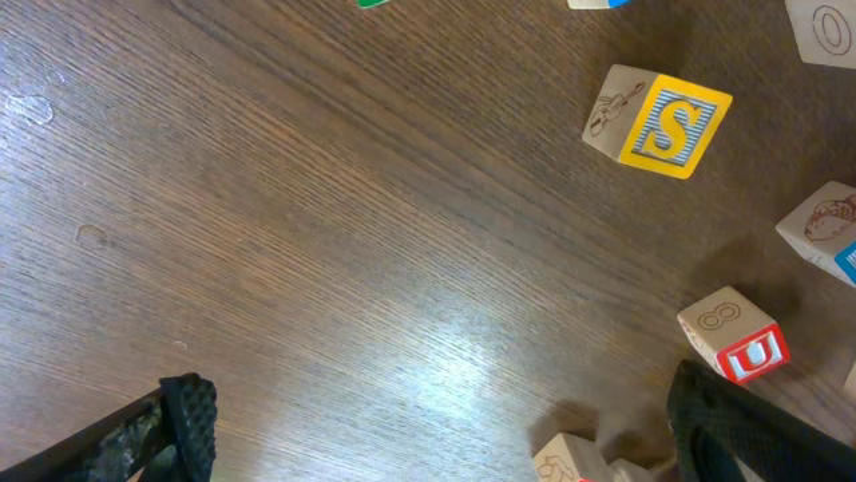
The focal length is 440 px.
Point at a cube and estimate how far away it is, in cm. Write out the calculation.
Position in the image: (658, 114)
Endpoints: (596, 104), (711, 140)
Size in pixels = sqrt((711 - 596)**2 + (140 - 104)**2) = 121 px
Actual size ~ 4.1 cm
Distance from the camera = focal length * actual size / size in pixels = 440 * 4.1 / 121 = 14.9 cm
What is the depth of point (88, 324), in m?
0.195
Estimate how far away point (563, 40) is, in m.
0.157
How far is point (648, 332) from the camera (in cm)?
23.0
